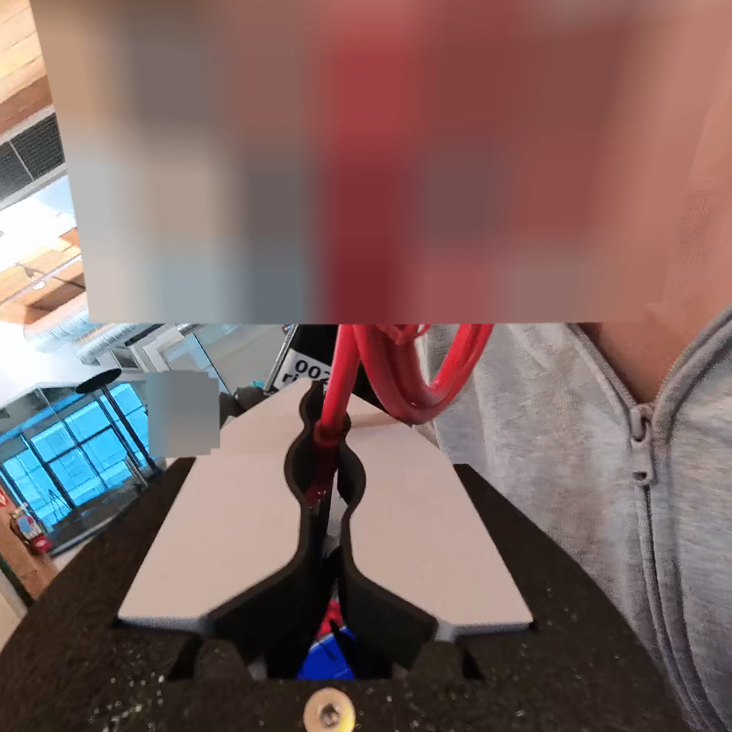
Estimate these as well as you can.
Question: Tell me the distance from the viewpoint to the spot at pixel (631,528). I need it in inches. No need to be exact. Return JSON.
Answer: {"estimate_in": 8}

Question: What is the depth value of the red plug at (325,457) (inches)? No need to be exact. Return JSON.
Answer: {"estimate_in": 4}

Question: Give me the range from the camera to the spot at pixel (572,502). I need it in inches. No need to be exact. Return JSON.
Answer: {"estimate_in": 9}

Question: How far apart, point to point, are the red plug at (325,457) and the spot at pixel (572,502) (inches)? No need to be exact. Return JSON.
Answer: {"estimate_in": 7}

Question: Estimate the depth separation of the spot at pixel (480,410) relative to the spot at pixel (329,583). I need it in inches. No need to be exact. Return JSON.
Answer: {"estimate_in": 7}

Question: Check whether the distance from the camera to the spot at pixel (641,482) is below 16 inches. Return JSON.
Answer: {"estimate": true}

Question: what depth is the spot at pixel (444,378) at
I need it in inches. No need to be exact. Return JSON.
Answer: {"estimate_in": 5}

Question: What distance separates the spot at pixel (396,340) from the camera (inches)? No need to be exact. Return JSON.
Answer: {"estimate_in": 3}

